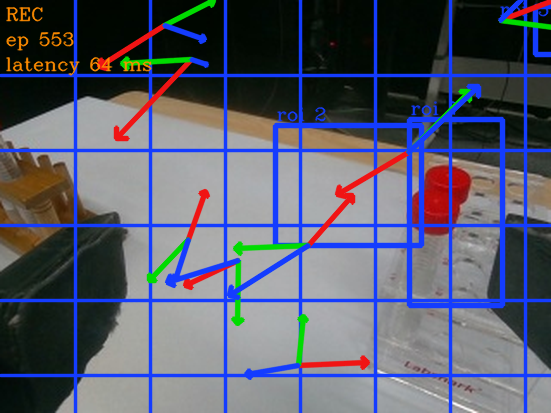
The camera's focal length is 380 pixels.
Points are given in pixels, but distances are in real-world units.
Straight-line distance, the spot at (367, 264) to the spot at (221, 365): 6 inches.
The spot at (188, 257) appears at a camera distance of 13 inches.
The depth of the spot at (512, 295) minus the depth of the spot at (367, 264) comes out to -9 inches.
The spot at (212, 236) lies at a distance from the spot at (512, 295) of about 11 inches.
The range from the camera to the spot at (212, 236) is 14 inches.
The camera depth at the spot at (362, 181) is 16 inches.
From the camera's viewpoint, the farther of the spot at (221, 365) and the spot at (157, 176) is the spot at (157, 176).
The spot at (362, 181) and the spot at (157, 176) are 9 inches apart.
